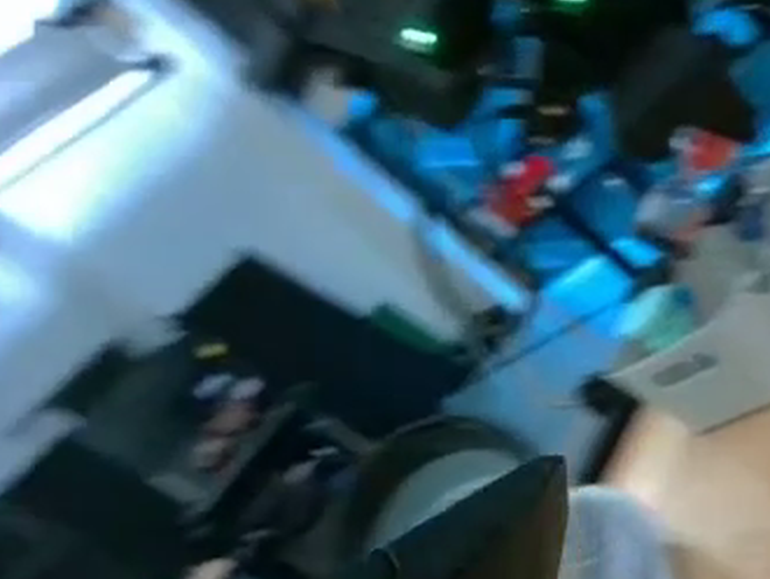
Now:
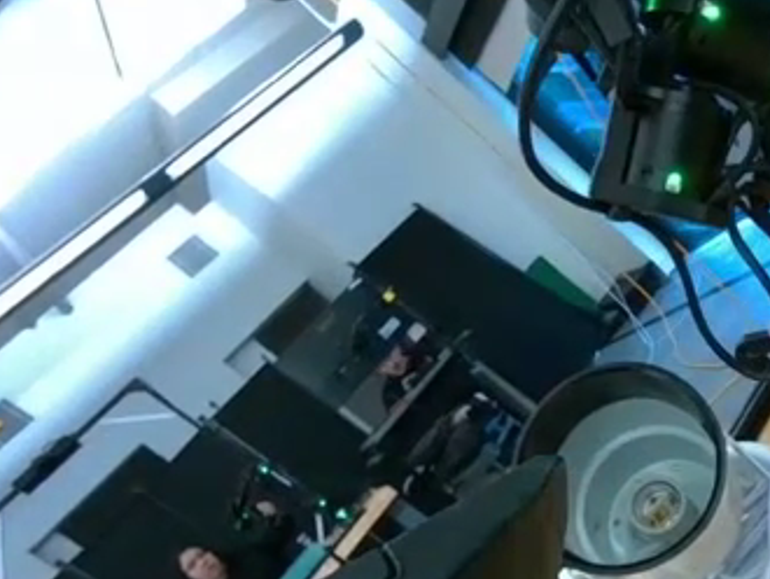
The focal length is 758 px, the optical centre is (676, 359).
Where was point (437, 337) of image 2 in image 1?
[273, 391]
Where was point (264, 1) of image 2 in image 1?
[49, 30]
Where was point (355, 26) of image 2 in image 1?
[162, 62]
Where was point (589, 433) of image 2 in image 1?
[417, 491]
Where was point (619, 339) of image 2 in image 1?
[469, 383]
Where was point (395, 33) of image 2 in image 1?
[211, 71]
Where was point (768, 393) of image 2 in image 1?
[605, 437]
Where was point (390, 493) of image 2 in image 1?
[226, 566]
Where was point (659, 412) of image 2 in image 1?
[491, 464]
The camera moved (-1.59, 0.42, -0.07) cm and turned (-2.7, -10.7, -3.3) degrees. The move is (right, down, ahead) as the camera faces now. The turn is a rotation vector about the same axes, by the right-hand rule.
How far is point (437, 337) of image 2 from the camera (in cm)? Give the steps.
In image 1: (273, 391)
Lens distortion: small
Without the rotation = (273, 391) rotated by (2.7, 10.7, 3.3) degrees = (440, 337)
Disparity in x = 440 − 437 = 3 px, too small to triangulate
Depth ≈ 334.6 cm
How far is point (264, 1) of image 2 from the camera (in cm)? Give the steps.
In image 1: (49, 30)
Lens distortion: too large to triangulate
Depth ≈ 391.7 cm
